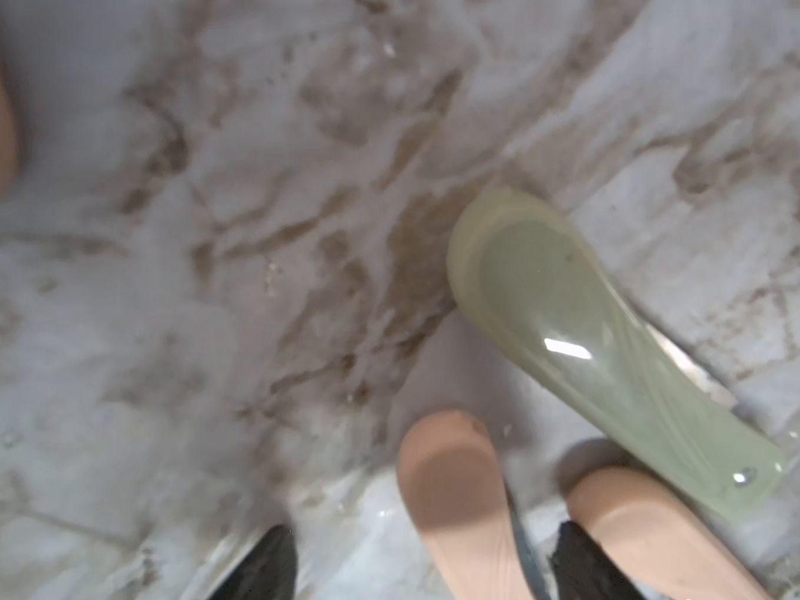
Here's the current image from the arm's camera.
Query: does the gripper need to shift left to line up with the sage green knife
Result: no
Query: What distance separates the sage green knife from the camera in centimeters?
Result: 7.0 centimeters
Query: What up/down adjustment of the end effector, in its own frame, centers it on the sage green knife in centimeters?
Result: up by 5.3 centimeters
